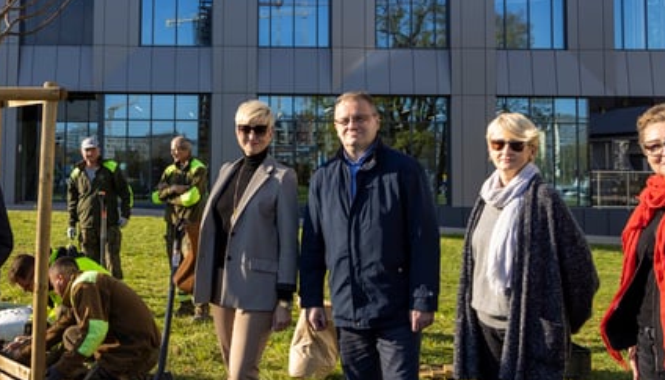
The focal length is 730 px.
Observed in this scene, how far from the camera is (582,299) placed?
10.7ft

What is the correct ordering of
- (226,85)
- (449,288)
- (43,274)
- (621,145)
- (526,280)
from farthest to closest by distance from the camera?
1. (621,145)
2. (226,85)
3. (449,288)
4. (43,274)
5. (526,280)

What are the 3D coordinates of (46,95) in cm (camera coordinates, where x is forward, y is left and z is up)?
(404, 165, 54)

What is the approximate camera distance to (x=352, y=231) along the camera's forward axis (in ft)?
11.7

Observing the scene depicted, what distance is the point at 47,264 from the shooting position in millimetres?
4302

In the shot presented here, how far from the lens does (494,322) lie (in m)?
3.36

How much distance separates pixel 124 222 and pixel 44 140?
5142mm

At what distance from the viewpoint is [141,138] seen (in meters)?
21.6

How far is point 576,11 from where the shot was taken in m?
22.2

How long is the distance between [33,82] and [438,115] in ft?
40.3

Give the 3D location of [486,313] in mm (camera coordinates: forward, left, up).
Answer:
(3392, -676, -538)

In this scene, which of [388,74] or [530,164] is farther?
[388,74]

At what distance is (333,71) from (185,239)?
16783mm

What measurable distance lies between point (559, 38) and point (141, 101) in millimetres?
12726

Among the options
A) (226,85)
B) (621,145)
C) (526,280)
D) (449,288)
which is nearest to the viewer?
(526,280)

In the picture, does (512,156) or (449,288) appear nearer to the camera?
(512,156)

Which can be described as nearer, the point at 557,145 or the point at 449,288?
the point at 449,288

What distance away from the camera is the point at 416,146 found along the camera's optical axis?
2242 centimetres

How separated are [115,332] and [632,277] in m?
3.09

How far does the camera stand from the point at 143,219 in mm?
18937

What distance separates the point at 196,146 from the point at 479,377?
62.8 feet

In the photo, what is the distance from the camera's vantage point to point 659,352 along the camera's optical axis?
297cm

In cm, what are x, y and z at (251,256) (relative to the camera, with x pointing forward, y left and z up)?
(370, 41, -33)
